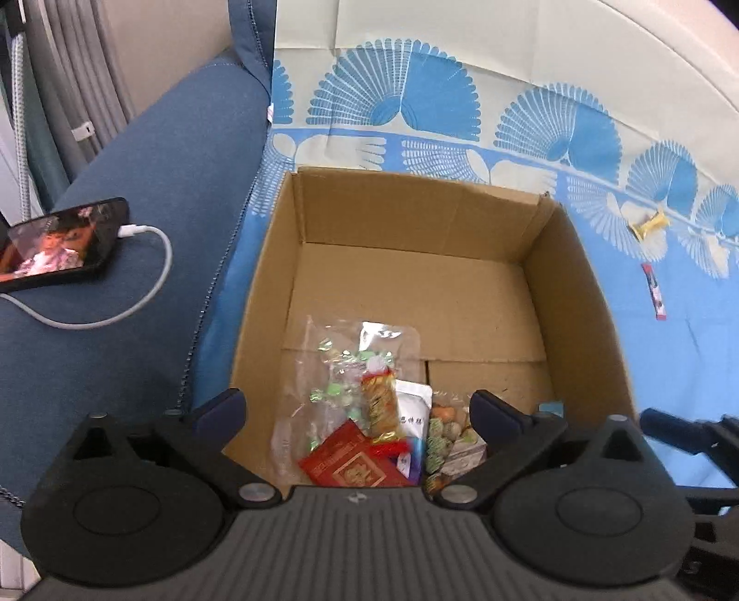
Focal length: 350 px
camera-nearest of pixel column 205, row 116 and the cardboard box at column 578, row 296: cardboard box at column 578, row 296
distance from camera to pixel column 215, row 84 (inches): 15.4
depth of the orange candy pack at column 381, row 402 (inches): 10.4
pixel column 106, row 158 camera distance (inches): 10.8
closer to viewer pixel column 227, row 328 vs pixel column 513, row 90: pixel column 227, row 328
viewer distance to pixel column 473, row 336 (inches): 13.1
